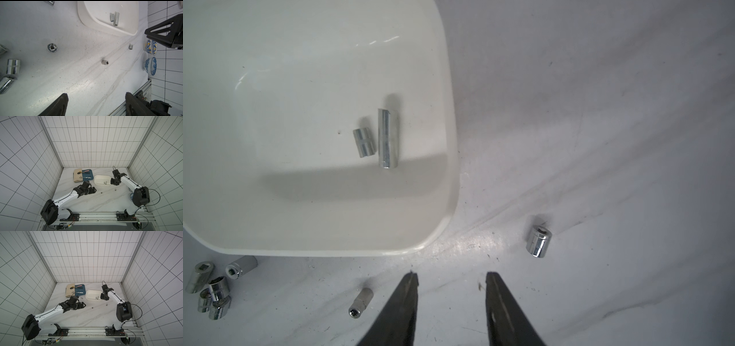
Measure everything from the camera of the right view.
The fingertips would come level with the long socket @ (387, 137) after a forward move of 10.3 cm.
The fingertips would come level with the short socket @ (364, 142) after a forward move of 11.4 cm.
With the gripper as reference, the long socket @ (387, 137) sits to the left.
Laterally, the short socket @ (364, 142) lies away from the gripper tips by 8.5 cm left.
